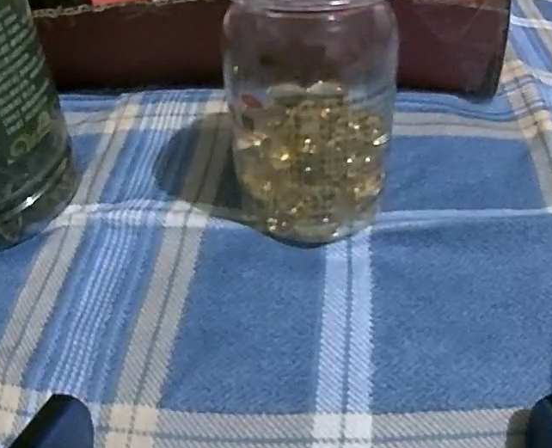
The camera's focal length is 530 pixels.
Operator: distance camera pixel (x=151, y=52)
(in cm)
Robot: Around 18.4 centimetres.
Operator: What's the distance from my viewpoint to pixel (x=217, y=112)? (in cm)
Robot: Around 18.7 centimetres.
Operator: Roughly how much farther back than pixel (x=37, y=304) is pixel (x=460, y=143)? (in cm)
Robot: Around 3.5 centimetres.
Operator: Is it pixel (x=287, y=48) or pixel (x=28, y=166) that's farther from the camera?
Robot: Pixel (x=28, y=166).
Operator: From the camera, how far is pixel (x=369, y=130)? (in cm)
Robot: Around 12.8 centimetres.
